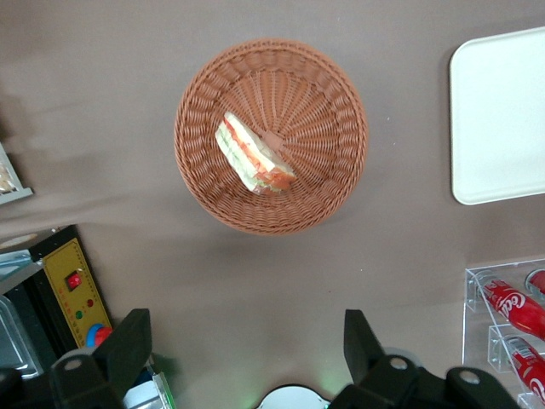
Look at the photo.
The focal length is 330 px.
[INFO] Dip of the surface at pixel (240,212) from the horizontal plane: 60 degrees
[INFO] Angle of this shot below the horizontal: 74 degrees
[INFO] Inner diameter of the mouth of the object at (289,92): 10.7 inches
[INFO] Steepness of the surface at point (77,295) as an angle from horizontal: 89 degrees
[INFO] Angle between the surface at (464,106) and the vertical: 89 degrees
